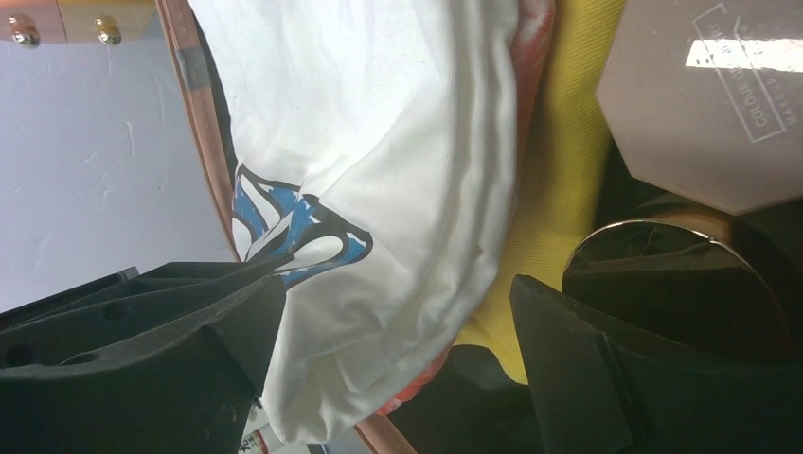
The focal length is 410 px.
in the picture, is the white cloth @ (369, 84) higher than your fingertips yes
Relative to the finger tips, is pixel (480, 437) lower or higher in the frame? lower
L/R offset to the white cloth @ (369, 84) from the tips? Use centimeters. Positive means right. -0.9
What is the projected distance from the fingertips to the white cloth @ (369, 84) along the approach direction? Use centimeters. 5.8
